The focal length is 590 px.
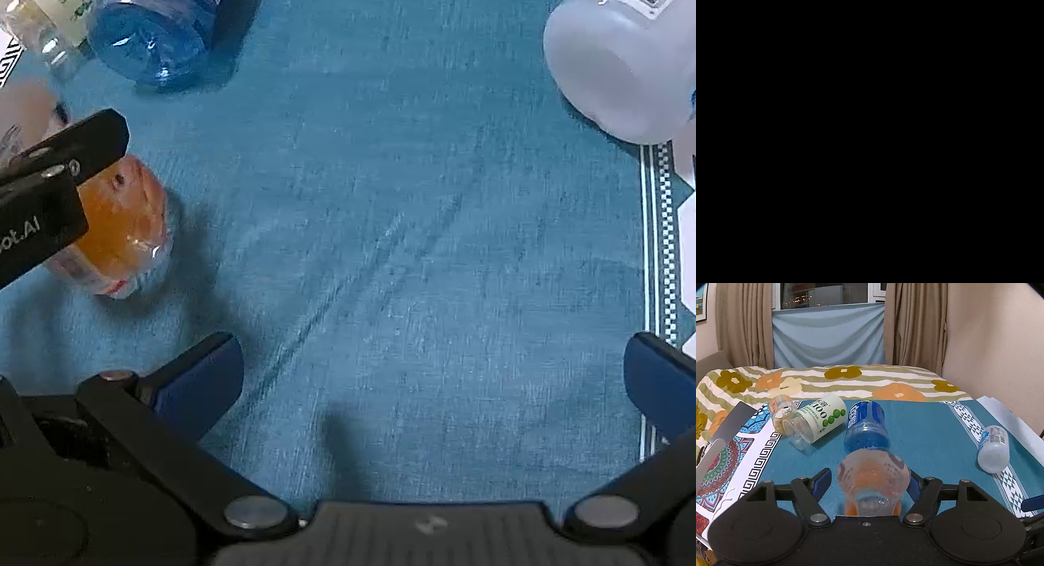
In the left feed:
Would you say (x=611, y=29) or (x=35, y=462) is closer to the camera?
(x=35, y=462)

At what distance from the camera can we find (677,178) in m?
0.188

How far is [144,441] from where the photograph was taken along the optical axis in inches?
3.02

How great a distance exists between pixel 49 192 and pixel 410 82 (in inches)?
6.14

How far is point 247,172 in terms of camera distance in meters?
0.252

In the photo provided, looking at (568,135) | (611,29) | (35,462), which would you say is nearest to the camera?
(35,462)

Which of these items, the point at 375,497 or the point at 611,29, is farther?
the point at 375,497

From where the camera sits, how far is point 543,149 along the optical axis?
0.689 feet

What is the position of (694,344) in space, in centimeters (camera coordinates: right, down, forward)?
(11.0, 2.3, 16.9)

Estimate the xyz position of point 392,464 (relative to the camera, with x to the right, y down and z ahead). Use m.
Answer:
(0.013, 0.060, 0.189)

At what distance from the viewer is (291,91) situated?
26.0 cm

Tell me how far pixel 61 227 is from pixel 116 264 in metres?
0.070

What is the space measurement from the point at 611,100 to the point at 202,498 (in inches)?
6.95

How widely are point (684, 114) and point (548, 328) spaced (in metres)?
0.083

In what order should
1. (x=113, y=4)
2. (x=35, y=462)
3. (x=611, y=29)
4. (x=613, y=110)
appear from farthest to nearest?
(x=113, y=4) → (x=613, y=110) → (x=611, y=29) → (x=35, y=462)

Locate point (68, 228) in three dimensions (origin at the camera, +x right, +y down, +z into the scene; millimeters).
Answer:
(-77, -12, 152)

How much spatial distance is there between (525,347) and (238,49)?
201 mm

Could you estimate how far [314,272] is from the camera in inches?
8.81

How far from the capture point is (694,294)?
0.174 metres

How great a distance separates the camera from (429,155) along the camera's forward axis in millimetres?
226

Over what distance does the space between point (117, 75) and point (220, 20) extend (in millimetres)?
69

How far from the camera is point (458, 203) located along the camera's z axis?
21.5 centimetres

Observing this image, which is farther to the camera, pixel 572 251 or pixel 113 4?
pixel 113 4
